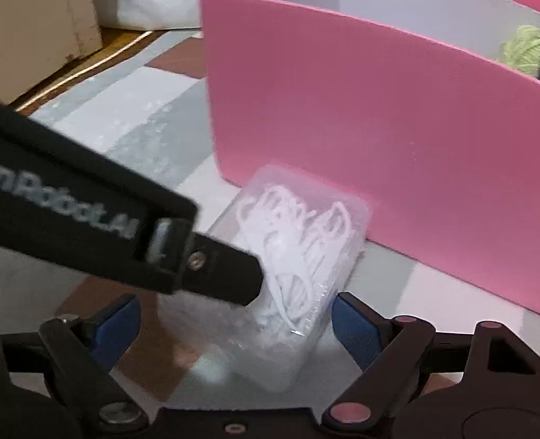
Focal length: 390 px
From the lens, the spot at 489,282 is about seven inches away.
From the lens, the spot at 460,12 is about ten inches away.
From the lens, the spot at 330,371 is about six inches away.
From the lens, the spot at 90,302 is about seven inches away.
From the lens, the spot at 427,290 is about seven inches away.
